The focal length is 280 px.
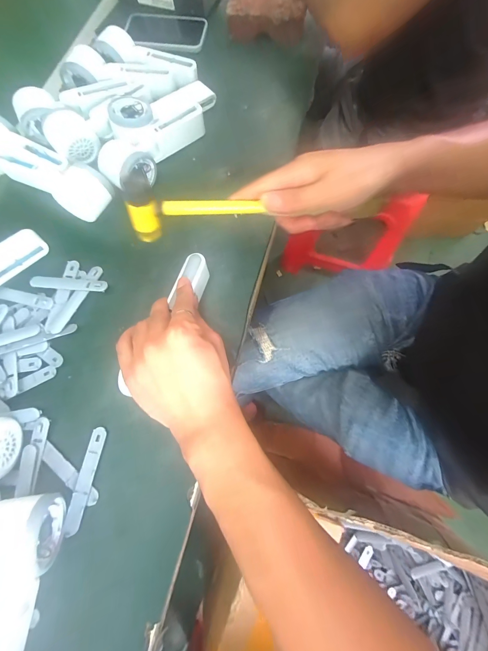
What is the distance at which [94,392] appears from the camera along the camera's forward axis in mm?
334

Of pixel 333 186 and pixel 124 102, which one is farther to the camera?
pixel 124 102

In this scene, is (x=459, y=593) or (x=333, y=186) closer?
(x=333, y=186)

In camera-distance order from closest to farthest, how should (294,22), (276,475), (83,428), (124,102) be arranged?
1. (276,475)
2. (83,428)
3. (124,102)
4. (294,22)

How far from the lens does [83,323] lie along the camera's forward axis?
0.34m

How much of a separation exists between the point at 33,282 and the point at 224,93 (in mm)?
387

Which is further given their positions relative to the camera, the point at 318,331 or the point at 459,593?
the point at 459,593

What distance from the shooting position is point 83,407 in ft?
1.08

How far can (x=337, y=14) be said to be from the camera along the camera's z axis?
0.33 meters

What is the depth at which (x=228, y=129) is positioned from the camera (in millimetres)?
413

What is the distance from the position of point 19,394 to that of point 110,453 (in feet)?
0.41

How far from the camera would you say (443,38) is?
14.24 inches

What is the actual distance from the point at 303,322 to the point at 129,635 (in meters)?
0.37

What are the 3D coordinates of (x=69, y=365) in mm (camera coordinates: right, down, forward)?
(-202, 43, 337)

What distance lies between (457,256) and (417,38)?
3.253 ft

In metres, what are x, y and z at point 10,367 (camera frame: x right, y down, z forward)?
(-0.263, 0.044, 0.328)

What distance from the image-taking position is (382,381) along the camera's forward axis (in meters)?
0.43

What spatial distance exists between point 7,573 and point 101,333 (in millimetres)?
222

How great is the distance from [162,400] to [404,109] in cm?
58.8

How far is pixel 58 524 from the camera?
0.30m

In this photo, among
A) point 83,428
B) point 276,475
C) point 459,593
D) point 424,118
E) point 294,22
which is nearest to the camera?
point 276,475

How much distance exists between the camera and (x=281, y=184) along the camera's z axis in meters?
0.26

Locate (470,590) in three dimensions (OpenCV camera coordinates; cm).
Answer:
(40.8, 47.0, 56.5)
